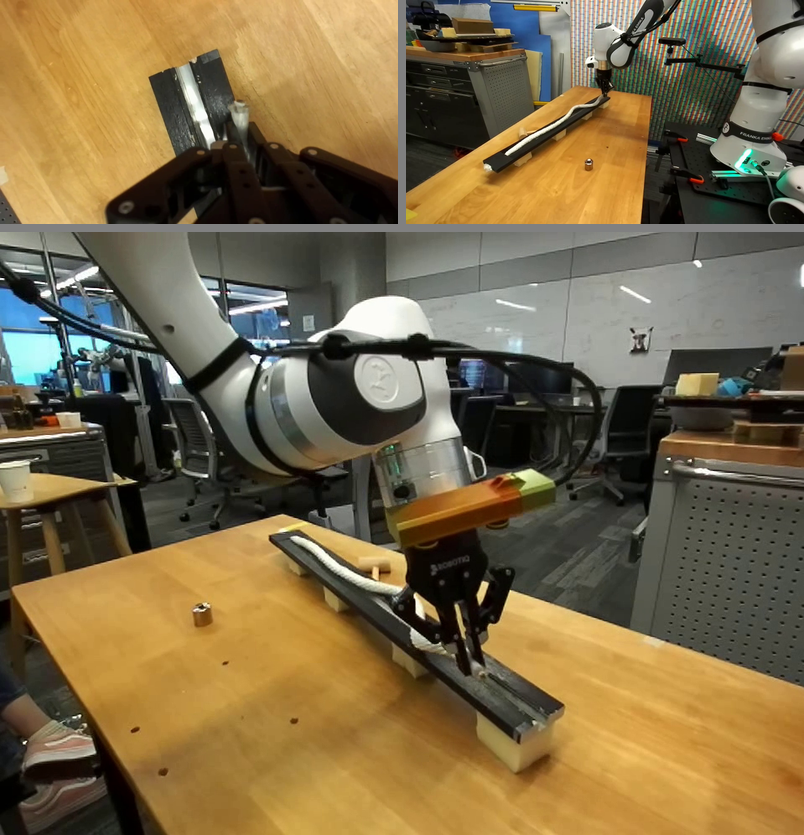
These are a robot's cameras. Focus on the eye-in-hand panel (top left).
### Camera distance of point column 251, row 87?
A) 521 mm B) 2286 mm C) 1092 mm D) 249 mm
D)

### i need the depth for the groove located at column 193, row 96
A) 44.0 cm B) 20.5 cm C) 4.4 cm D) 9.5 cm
B)

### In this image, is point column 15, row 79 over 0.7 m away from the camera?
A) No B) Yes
A)

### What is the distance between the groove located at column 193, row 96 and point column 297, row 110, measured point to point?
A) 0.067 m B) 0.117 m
B)

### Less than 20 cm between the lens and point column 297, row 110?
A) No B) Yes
A)

